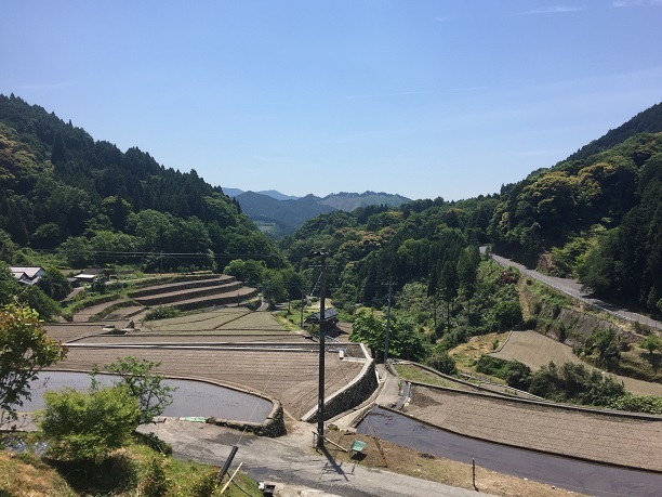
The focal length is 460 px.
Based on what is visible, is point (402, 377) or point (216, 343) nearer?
point (402, 377)

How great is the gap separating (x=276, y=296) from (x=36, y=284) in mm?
32005

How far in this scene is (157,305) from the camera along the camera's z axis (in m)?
49.2

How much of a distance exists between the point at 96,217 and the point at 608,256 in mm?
66014

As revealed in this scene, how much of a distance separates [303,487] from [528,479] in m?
7.14

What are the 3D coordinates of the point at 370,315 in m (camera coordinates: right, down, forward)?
(2.98, 5.05, 34.56)

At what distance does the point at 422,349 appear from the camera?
33.4 metres

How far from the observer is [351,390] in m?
20.7

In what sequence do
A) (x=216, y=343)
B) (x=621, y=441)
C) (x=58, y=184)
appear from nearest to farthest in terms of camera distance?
(x=621, y=441)
(x=216, y=343)
(x=58, y=184)

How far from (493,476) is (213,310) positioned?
4272 cm

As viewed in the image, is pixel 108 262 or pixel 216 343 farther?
pixel 108 262

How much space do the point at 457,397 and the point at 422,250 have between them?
176ft

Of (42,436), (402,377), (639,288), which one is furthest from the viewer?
(639,288)

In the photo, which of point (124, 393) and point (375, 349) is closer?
point (124, 393)

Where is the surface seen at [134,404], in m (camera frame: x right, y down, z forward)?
(-4.77, 3.78, 11.14)

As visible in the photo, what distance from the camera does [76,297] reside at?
46.8m

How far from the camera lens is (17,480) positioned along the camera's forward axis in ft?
27.7

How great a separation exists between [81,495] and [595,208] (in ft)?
201

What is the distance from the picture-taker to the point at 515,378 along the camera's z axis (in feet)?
96.0

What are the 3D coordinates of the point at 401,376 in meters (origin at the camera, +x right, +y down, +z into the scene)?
(3.98, 7.17, 25.77)

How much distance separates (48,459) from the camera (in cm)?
993

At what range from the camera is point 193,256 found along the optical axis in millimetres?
70625

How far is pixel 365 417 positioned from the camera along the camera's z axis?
19438 millimetres
